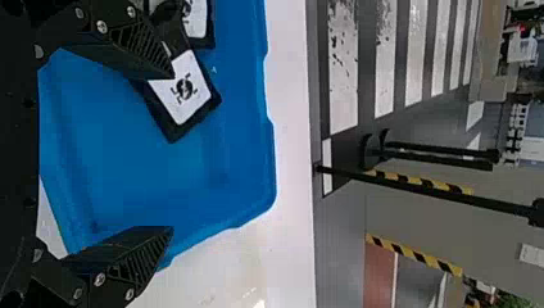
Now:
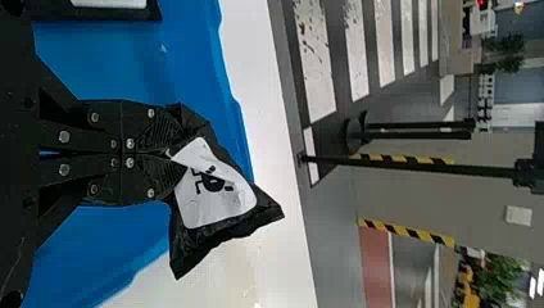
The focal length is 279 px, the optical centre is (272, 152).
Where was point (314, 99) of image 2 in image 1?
[337, 111]
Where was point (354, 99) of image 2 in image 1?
[377, 115]
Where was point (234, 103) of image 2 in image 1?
[268, 123]
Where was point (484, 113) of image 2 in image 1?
[513, 144]
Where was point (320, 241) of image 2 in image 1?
[325, 252]
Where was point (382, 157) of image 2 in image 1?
[398, 177]
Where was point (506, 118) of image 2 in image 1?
[535, 152]
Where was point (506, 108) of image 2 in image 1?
[537, 141]
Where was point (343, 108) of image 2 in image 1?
[364, 123]
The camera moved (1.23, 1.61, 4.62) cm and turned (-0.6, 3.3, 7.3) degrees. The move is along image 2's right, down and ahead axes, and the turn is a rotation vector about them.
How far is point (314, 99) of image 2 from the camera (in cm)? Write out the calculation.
Same point in image 1: (337, 111)
Lens distortion: small
Corrected for the turn = (337, 111) rotated by (0.6, -3.3, -7.3) degrees = (315, 102)
Shift in y = 102 - 99 = 3 px, too small to triangulate
Depth ≈ 199.7 cm
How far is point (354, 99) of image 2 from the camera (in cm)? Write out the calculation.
Same point in image 1: (377, 115)
Lens distortion: small
Corrected for the turn = (377, 115) rotated by (0.6, -3.3, -7.3) degrees = (354, 101)
Shift in y = 101 - 99 = 2 px, too small to triangulate
Depth ≈ 252.4 cm
